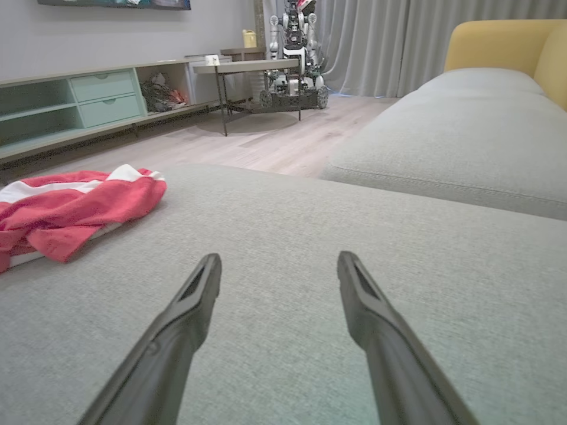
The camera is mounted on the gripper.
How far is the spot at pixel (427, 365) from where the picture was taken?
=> 6.0 cm
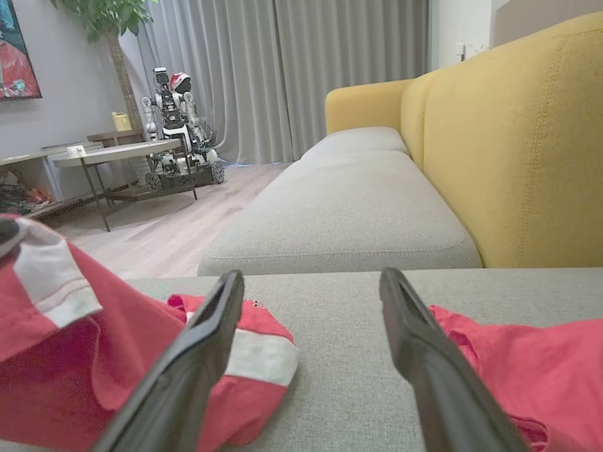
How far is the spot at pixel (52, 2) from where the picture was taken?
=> 268.8 cm
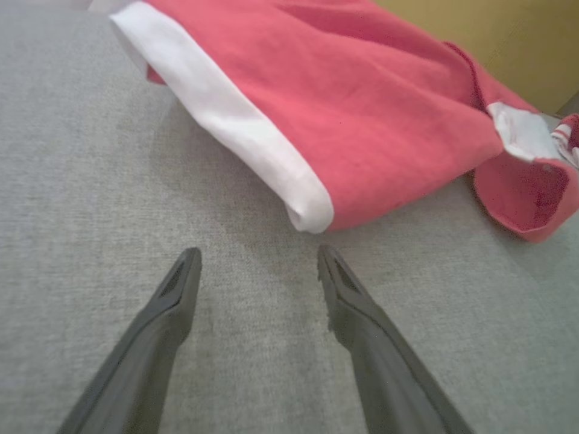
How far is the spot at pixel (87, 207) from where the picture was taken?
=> 10.9 cm
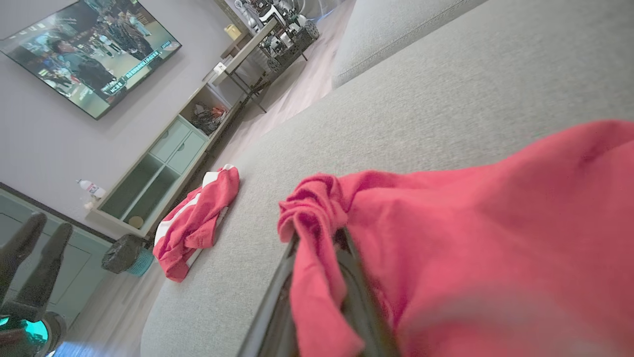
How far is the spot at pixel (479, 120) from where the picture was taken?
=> 16.5 cm
